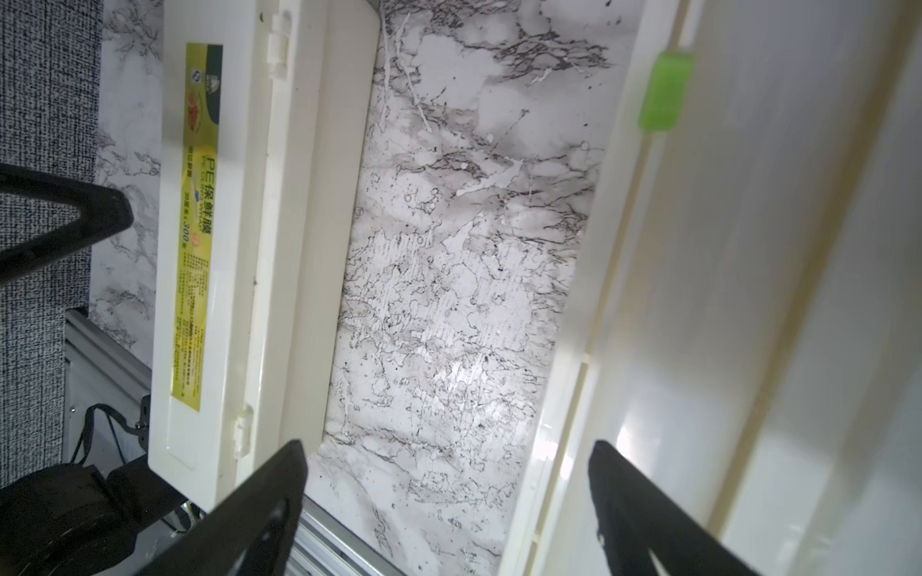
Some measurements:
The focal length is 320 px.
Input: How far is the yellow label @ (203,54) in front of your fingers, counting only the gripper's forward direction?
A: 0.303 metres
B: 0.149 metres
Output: B
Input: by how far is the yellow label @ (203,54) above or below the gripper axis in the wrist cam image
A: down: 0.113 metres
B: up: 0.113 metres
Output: B
